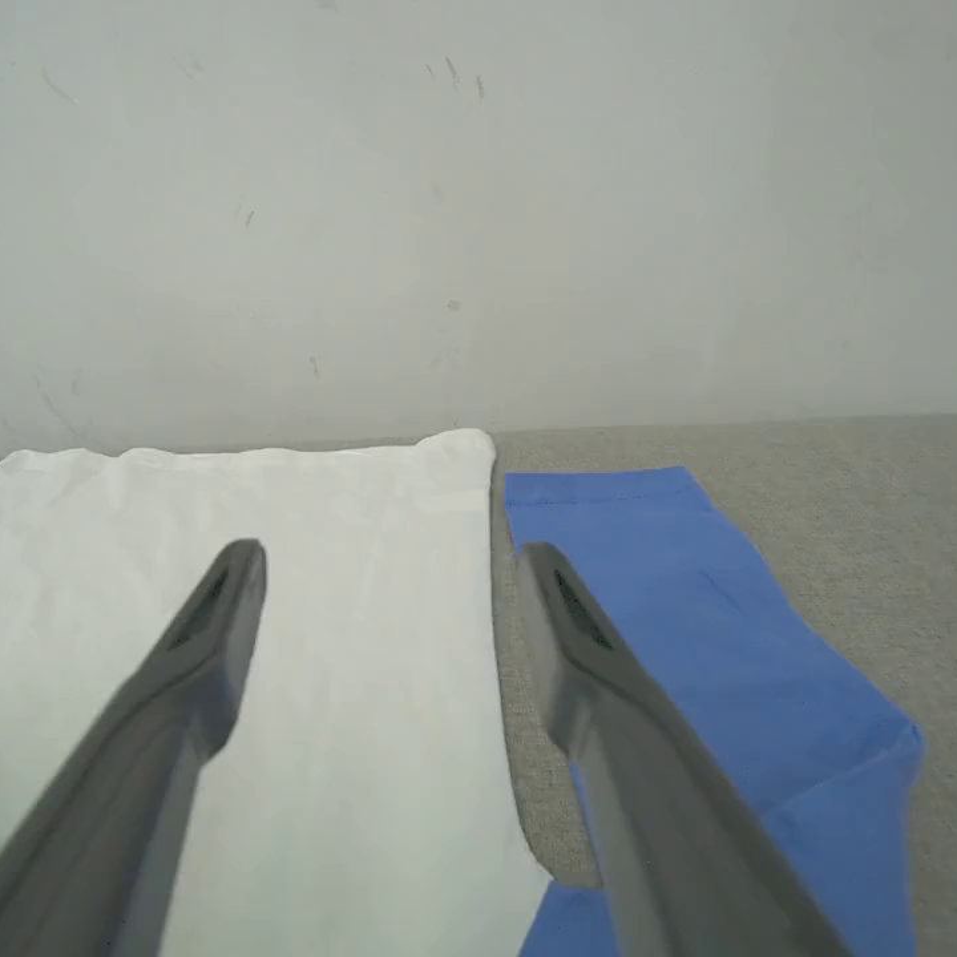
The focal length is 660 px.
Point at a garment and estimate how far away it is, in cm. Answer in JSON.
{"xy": [815, 742], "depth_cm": 22.3}
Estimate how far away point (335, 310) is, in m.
0.549
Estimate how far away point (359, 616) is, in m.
0.298
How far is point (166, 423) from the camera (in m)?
0.630
